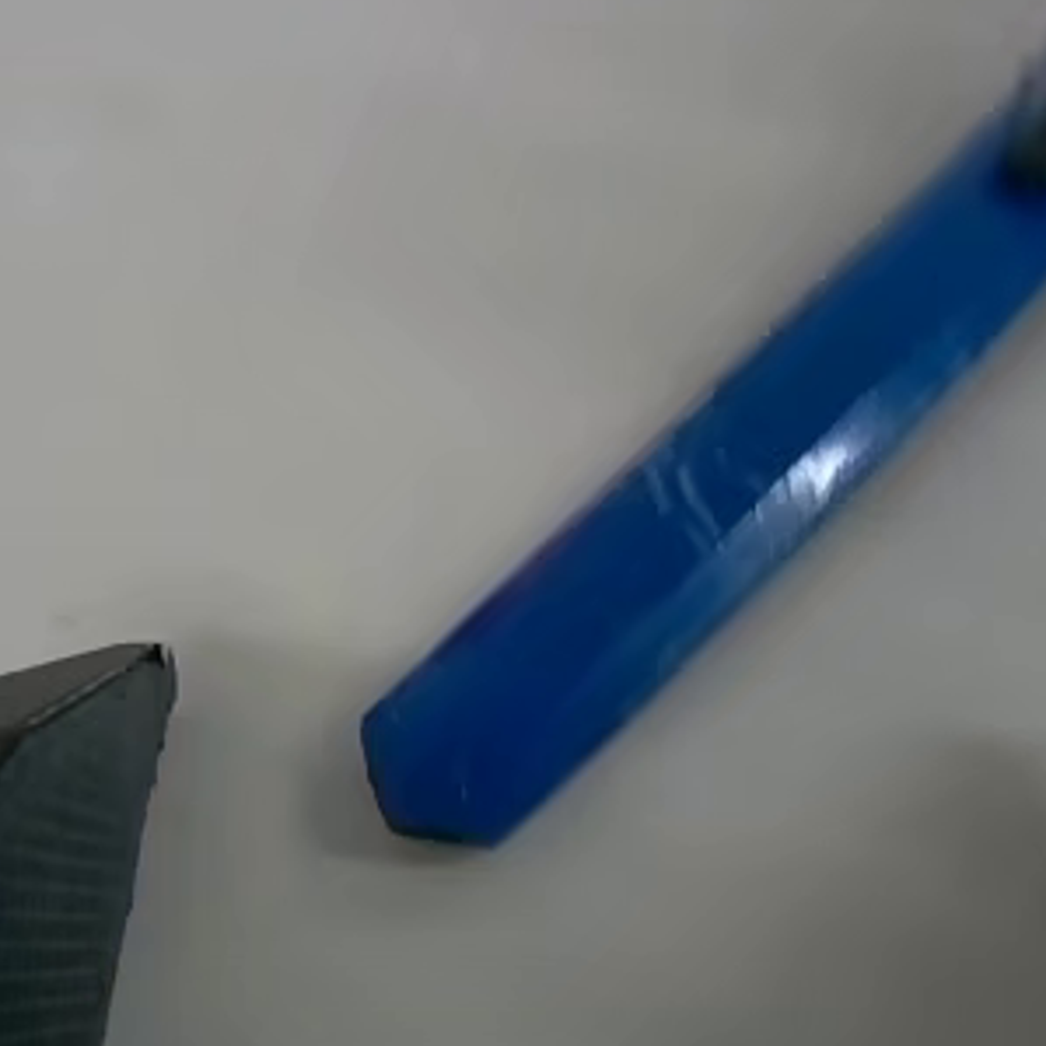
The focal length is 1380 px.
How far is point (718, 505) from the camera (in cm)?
10.6
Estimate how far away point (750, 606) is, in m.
0.113
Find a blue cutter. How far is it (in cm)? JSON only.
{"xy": [582, 634], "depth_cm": 10.1}
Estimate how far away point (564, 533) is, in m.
0.106
